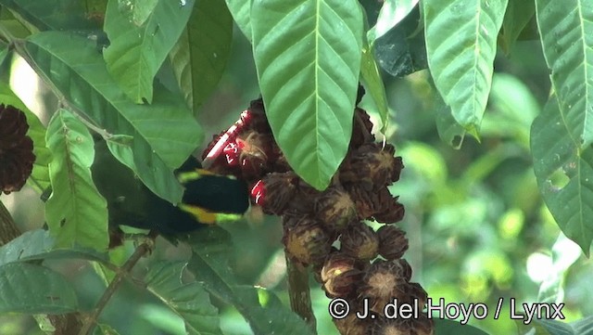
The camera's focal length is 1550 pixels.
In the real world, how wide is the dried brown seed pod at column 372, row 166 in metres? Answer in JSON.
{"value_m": 0.05}
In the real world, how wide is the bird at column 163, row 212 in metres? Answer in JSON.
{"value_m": 0.08}
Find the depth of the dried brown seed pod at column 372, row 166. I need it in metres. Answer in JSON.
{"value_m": 1.29}
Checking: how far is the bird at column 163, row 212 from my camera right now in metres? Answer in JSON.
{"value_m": 1.42}
